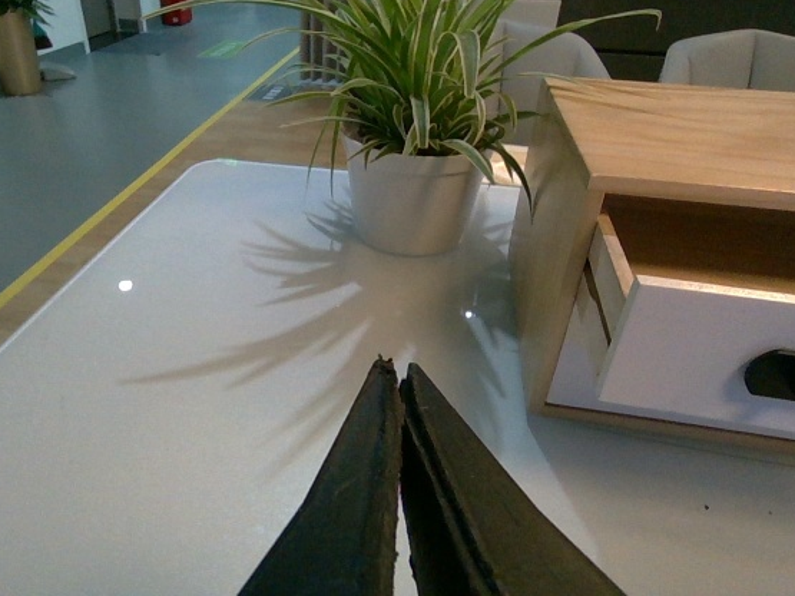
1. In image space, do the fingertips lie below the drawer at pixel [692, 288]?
yes
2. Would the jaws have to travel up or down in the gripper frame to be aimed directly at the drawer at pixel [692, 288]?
down
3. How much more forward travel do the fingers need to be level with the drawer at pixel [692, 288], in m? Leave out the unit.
0.15
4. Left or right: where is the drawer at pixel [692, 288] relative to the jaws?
right
